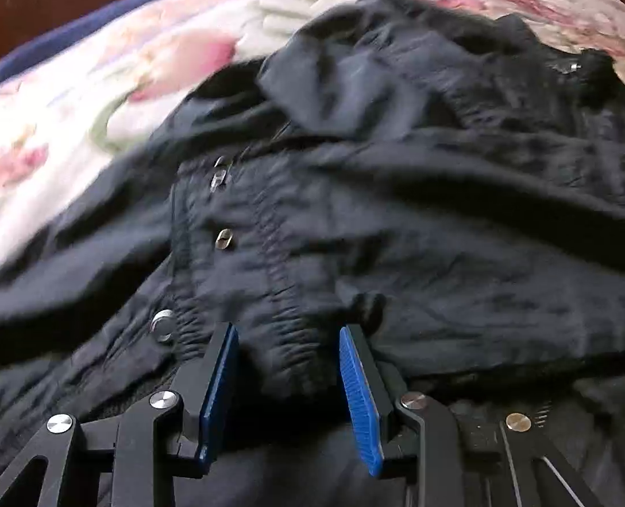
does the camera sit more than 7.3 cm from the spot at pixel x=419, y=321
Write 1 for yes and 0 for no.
1
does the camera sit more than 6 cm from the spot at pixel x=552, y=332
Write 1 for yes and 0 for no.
1
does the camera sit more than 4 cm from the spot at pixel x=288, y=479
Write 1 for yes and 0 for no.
1
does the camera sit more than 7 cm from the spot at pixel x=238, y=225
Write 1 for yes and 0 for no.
1
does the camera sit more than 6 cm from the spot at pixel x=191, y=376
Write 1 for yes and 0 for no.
1
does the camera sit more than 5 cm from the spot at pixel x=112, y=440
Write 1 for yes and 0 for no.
1
